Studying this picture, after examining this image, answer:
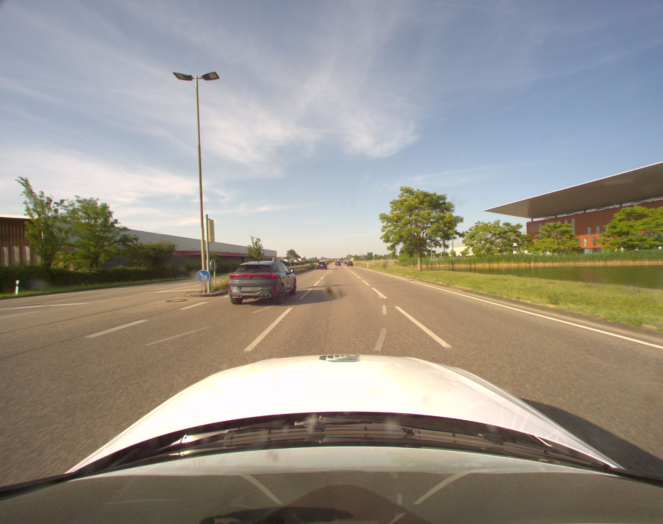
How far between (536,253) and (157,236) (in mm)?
88915

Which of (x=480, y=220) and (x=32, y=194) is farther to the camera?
(x=480, y=220)

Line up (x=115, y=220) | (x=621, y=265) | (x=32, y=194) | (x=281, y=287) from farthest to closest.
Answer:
1. (x=621, y=265)
2. (x=115, y=220)
3. (x=32, y=194)
4. (x=281, y=287)

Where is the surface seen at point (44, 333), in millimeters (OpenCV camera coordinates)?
(-6471, 1587, 5507)

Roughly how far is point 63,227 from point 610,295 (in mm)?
49191

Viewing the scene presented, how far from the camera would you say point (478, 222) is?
65517 millimetres

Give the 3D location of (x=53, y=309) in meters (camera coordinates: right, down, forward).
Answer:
(-10.64, 1.83, 9.33)

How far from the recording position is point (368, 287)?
571 inches

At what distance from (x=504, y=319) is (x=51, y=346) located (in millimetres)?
9798

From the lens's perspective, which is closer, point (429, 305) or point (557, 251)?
point (429, 305)

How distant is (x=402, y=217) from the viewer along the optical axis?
108 ft

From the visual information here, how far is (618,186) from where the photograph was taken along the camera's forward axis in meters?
71.0

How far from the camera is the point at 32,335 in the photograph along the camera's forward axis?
207 inches

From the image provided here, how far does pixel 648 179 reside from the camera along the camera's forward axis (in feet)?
213

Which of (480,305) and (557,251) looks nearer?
(480,305)

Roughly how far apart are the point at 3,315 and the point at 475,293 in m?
17.9

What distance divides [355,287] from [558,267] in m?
56.8

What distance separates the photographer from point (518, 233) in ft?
207

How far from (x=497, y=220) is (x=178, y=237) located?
79.4m

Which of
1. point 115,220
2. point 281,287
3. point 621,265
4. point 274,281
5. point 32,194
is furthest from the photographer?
point 621,265

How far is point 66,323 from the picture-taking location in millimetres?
6345

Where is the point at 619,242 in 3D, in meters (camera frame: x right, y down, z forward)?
(55.94, -3.50, 48.94)

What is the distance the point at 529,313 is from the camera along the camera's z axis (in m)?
7.15
